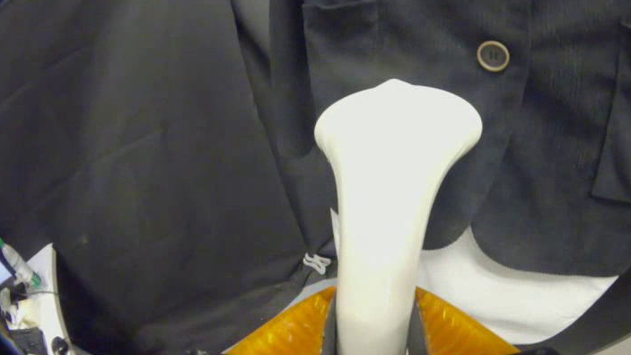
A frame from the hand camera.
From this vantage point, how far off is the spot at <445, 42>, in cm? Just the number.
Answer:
17.5
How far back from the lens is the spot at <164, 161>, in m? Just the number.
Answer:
0.793
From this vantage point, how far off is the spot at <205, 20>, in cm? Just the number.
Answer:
70.0
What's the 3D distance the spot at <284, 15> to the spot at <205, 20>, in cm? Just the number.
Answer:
59.5
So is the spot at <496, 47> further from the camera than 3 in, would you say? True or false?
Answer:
true
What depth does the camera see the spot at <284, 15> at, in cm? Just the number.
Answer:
29.7
